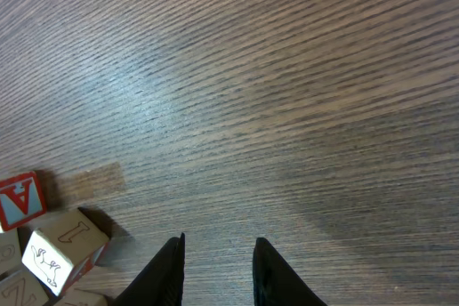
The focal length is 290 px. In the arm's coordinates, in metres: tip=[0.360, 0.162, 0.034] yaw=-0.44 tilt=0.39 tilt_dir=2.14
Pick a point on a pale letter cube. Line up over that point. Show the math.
Pale letter cube: pixel (66, 246)
Where the gripper would land: (250, 198)
Error right in the picture ≈ -0.094 m
Error up in the picture ≈ -0.032 m
Picture right, in the arm's axes = (cos(yaw), sin(yaw)) = (cos(-0.44), sin(-0.44)) = (0.905, -0.426)
Picture up, in the arm's axes = (-sin(yaw), cos(yaw)) = (0.426, 0.905)
Move = error right × picture right + error up × picture up = -0.094 × (0.905, -0.426) + (-0.032) × (0.426, 0.905) = (-0.099, 0.011) m
New position = tip + move = (0.360, 0.162) + (-0.099, 0.011) = (0.261, 0.173) m
Distance to move = √((-0.099)² + 0.011²) = 0.100 m
Lined up to begin with (within 0.02 m)? 0.100 ≥ 0.02, so no
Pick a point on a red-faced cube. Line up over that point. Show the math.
Red-faced cube: pixel (3, 204)
Where the gripper would land: (250, 198)
Error right in the picture ≈ -0.138 m
Error up in the picture ≈ -0.014 m
Picture right, in the arm's axes = (cos(yaw), sin(yaw)) = (cos(-0.44), sin(-0.44)) = (0.905, -0.426)
Picture up, in the arm's axes = (-sin(yaw), cos(yaw)) = (0.426, 0.905)
Move = error right × picture right + error up × picture up = -0.138 × (0.905, -0.426) + (-0.014) × (0.426, 0.905) = (-0.131, 0.046) m
New position = tip + move = (0.360, 0.162) + (-0.131, 0.046) = (0.229, 0.208) m
Distance to move = √((-0.131)² + 0.046²) = 0.139 m
Lined up to begin with (within 0.02 m)? 0.139 ≥ 0.02, so no
